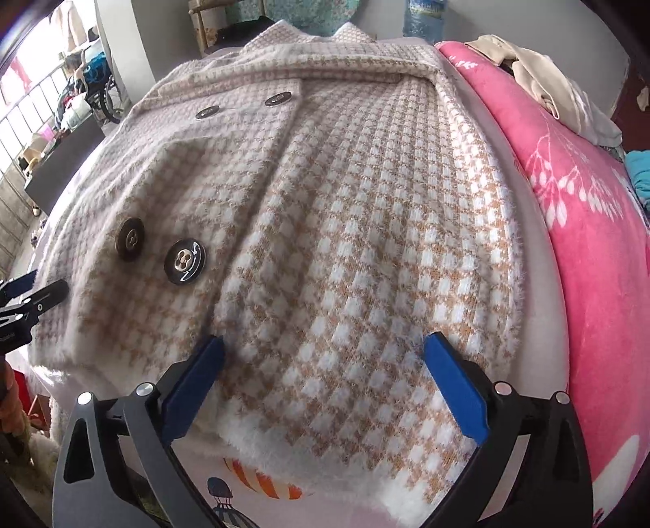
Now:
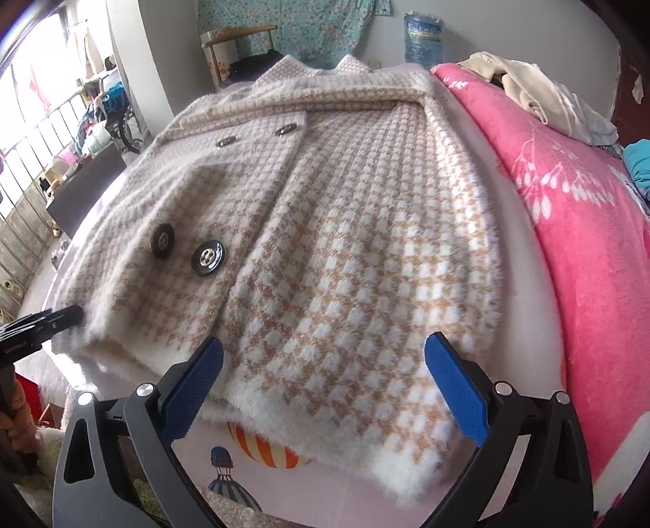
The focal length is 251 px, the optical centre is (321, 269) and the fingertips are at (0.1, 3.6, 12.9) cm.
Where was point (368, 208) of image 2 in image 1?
[379, 201]
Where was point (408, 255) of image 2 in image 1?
[425, 265]
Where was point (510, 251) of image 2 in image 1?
[530, 264]
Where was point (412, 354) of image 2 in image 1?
[426, 382]
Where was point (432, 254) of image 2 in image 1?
[454, 267]
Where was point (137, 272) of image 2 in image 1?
[104, 282]
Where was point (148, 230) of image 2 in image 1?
[113, 227]
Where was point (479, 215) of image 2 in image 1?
[503, 221]
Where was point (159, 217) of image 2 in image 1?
[126, 210]
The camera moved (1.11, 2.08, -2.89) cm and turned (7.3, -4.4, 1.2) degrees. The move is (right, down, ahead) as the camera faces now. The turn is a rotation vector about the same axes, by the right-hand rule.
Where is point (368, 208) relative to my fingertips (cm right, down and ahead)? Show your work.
Match in image 1: (379, 201)
Lens distortion: small
With the camera's turn undone = (379, 201) rotated by (-7.3, 4.4, -1.2) degrees = (397, 232)
Shift in x = 397 − 368 = 29 px
Pixels from centre = 397 − 321 = 76 px
Depth = (focal length × move right − pixels from centre × move ahead) / shift = (251 × 1.11 − 76 × (-2.89)) / 29 = (278.61 − (-219.64)) / 29 = 498.25 / 29 = 17.2 cm
Right of the camera ≈ 3.3 cm
Down from the camera ≈ -4.4 cm
From the fingertips = (right, down, depth) − fingertips = (3.3, -4.4, 17.2) − (0.1, 3.6, 12.9) = (3.2, -8.0, 4.3) cm
Between the fingers? no
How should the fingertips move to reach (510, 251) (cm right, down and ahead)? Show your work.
Match in image 1: (530, 264)
Lens distortion: too large to triangulate
Depth ≈ 14.1 cm
Right of the camera ≈ 13.5 cm
Down from the camera ≈ -1.3 cm
From the fingertips = (right, down, depth) − fingertips = (13.5, -1.3, 14.1) − (0.1, 3.6, 12.9) = (13.4, -4.9, 1.2) cm
Between the fingers? no
